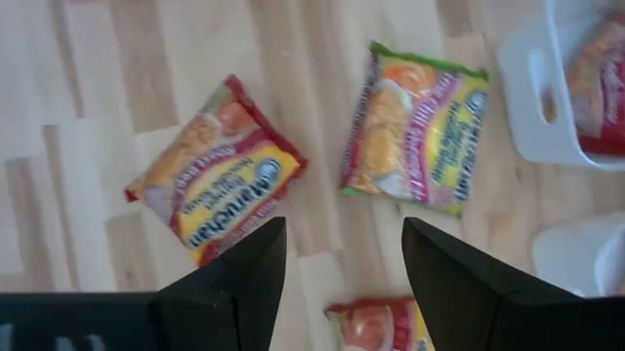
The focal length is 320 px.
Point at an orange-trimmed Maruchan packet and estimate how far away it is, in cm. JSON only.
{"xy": [211, 186], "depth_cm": 26.0}
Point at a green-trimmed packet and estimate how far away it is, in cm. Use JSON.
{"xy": [408, 161], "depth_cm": 26.7}
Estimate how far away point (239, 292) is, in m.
0.061
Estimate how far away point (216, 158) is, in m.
0.270
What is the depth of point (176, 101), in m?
0.303
